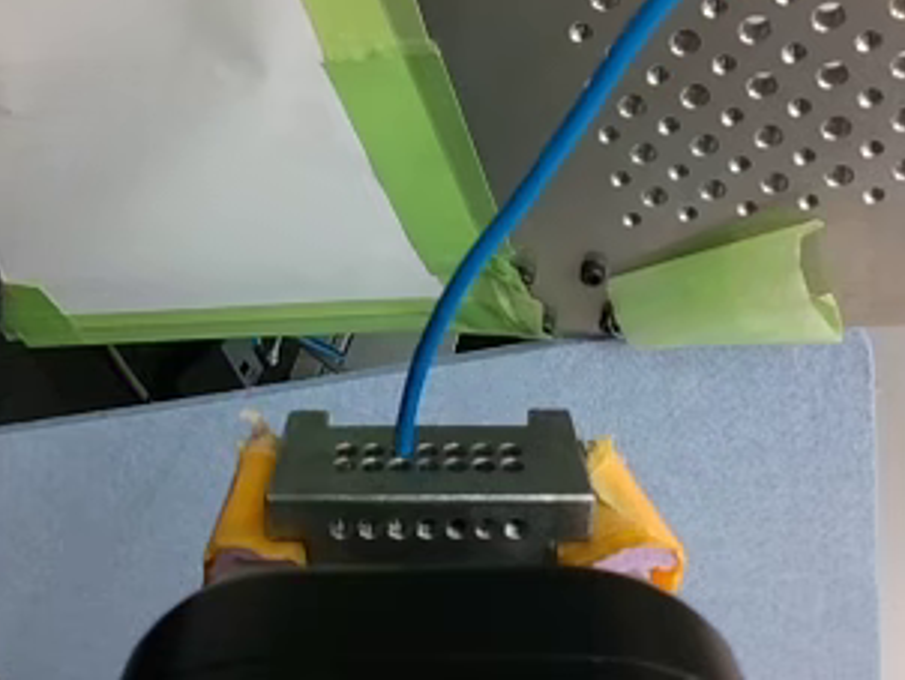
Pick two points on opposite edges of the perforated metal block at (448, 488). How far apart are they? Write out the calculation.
Real size ≈ 4.0 cm
Opposite edges: (270, 491), (588, 487)
Size in pixels = √((588 − 270)² + (491 − 487)²) = 318 px
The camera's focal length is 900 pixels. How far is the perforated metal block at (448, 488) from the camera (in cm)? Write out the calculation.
Distance from the camera = focal length × real size / size in pixels = 900 × 4.0 / 318 = 11.3 cm
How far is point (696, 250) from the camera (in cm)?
34.2
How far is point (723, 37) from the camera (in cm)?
27.2
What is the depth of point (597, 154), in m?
0.319
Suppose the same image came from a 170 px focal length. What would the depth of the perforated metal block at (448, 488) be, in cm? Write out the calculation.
Distance from the camera = focal length × real size / size in pixels = 170 × 4.0 / 318 = 2.1 cm
